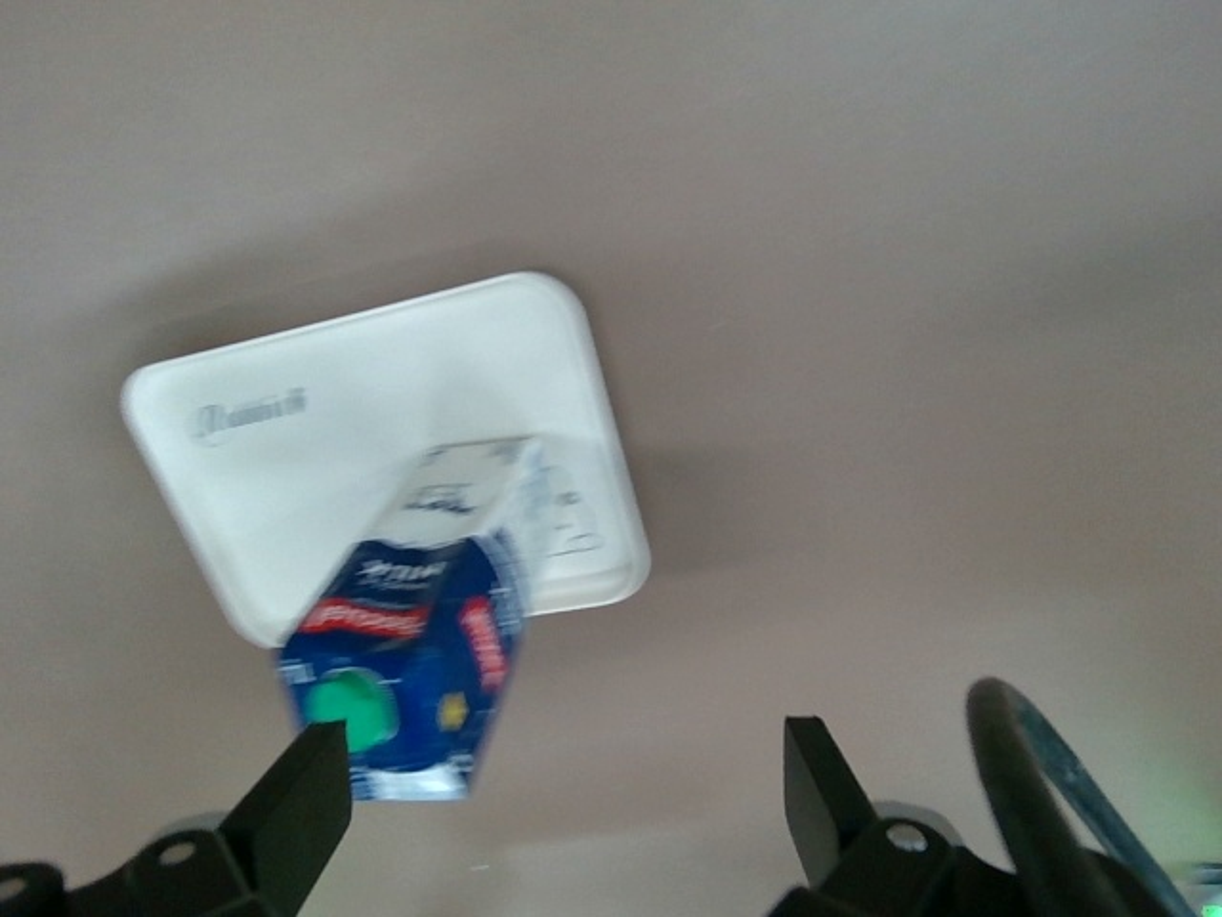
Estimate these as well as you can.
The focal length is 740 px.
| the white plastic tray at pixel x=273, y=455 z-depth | 0.472m |
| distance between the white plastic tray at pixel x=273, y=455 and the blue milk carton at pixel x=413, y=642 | 0.252m |
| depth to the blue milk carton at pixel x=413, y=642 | 0.277m |
